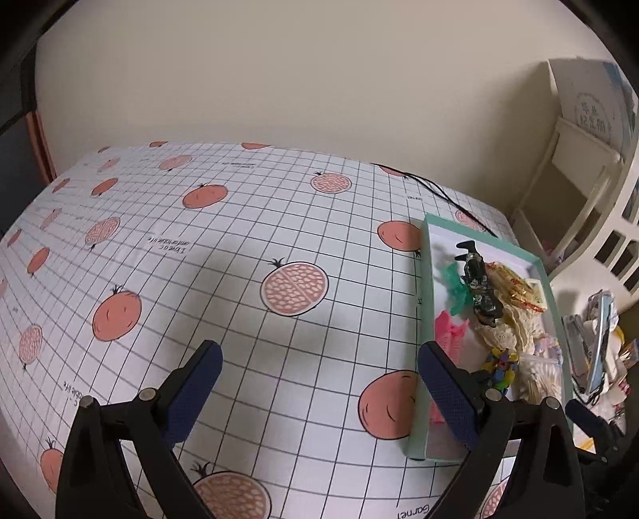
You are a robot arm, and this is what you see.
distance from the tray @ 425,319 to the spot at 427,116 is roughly 43 centimeters
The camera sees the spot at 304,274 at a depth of 25 centimeters.
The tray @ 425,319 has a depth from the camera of 22 centimeters.
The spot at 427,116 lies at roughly 39 centimeters from the camera.
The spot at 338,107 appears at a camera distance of 43 centimeters.
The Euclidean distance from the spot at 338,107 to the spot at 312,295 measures 42 centimeters.
